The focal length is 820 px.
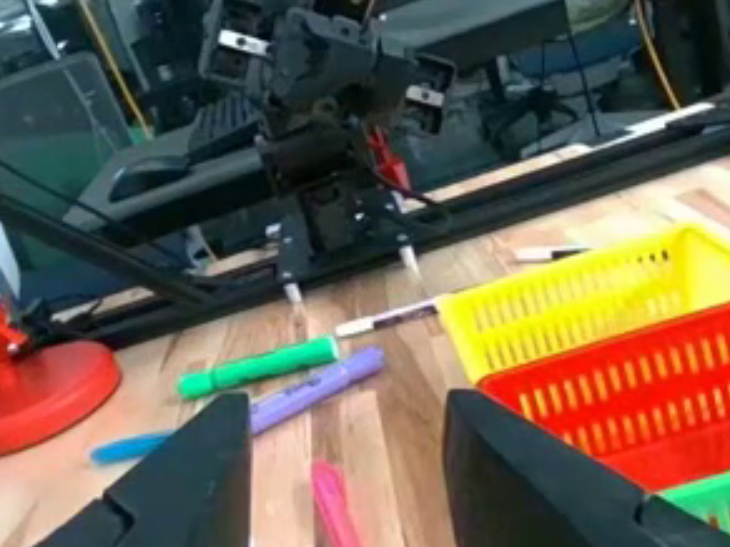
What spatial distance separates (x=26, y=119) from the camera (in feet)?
8.676

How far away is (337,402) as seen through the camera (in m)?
0.529

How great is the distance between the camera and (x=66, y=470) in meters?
0.550

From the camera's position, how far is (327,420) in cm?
51.2

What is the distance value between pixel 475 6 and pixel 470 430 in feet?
4.036

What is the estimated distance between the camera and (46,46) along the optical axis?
3.463m

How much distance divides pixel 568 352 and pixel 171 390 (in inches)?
13.59

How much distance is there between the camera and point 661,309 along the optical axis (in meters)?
0.492

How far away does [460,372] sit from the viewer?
51.9 cm

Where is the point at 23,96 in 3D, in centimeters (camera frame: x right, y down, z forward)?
(-115.2, -59.7, 263.0)

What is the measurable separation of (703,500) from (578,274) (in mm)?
221

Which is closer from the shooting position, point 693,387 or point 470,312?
point 693,387

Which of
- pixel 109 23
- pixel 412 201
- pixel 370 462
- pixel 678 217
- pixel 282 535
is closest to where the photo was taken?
pixel 282 535

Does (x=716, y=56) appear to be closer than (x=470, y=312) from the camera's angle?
No

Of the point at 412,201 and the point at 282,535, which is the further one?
the point at 412,201

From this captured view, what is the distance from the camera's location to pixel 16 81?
2619 mm

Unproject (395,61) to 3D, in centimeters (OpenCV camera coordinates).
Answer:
(1.7, -13.5, 52.5)

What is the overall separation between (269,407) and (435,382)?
0.106 metres

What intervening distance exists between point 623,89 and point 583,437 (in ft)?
9.914

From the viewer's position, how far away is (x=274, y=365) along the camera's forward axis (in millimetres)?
588

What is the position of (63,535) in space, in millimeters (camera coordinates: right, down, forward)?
(-25, 22, 65)

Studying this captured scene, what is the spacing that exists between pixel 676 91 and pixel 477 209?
2.250m

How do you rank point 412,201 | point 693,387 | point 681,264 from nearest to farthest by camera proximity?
point 693,387, point 681,264, point 412,201
